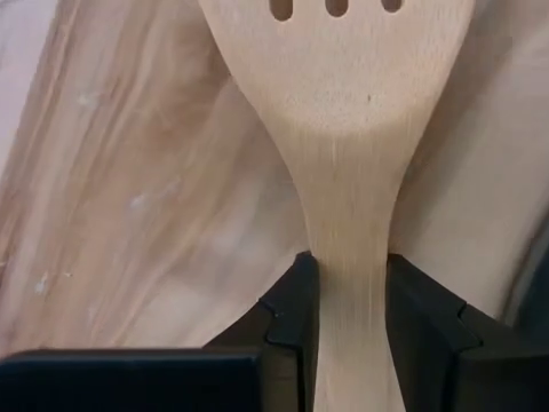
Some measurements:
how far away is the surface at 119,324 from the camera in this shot 5.0 inches
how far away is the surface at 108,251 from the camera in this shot 4.6 inches
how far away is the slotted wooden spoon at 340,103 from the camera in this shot 3.3 inches
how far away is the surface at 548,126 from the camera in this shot 3.3 inches
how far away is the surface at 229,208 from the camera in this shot 4.2 inches
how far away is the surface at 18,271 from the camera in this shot 4.9 inches
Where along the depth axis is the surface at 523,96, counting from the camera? 3.3 inches
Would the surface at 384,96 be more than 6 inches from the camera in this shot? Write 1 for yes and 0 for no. 0
